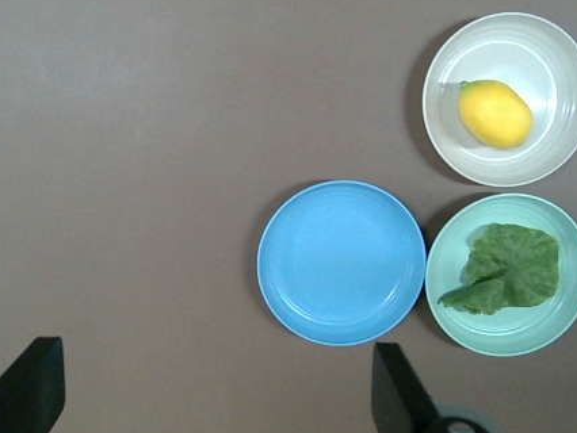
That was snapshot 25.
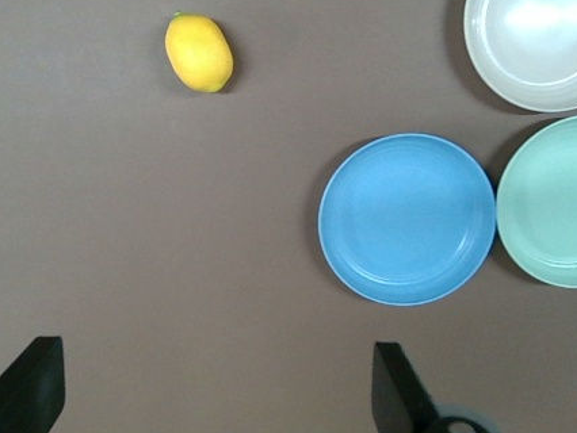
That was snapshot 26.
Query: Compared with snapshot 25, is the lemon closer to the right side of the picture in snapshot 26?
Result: No.
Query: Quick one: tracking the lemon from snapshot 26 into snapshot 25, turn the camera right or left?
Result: Right.
